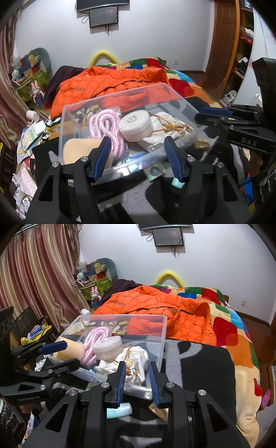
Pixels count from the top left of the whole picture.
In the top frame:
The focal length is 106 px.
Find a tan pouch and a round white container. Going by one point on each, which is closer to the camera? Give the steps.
Tan pouch: at (81, 150), depth: about 11.4 cm
Round white container: at (136, 125), depth: about 17.7 cm
Depths: 11.4 < 17.7
Closer to the camera: tan pouch
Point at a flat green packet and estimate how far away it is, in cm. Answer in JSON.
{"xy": [154, 171], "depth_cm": 16.1}
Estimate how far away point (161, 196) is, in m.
0.134
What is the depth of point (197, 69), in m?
2.045
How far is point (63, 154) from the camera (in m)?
0.115
